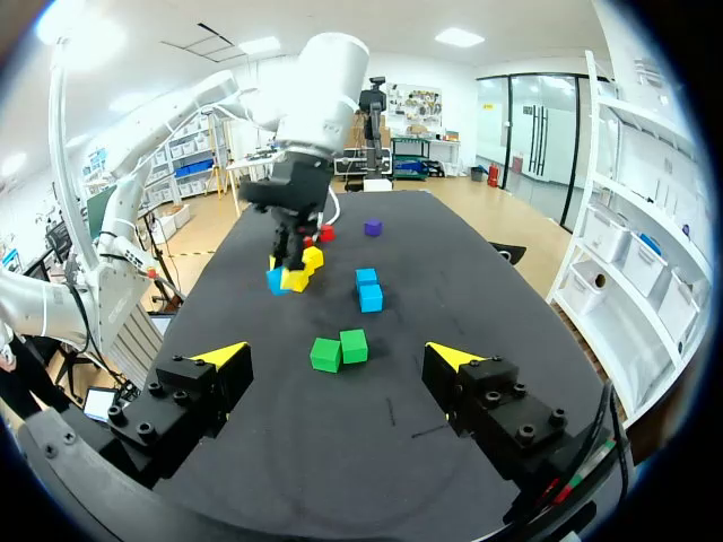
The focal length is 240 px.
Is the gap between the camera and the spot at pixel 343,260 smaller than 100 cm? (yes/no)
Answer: yes
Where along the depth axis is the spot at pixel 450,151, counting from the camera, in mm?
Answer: It's roughly 4256 mm from the lens.
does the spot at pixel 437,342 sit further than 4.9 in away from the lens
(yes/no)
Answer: yes
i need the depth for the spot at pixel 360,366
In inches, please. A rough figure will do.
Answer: Maybe 11 in.
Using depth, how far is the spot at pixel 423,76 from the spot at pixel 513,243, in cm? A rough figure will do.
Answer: It comes to 371 cm.
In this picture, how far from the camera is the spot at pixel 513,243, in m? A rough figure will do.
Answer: Depth: 2.00 m.
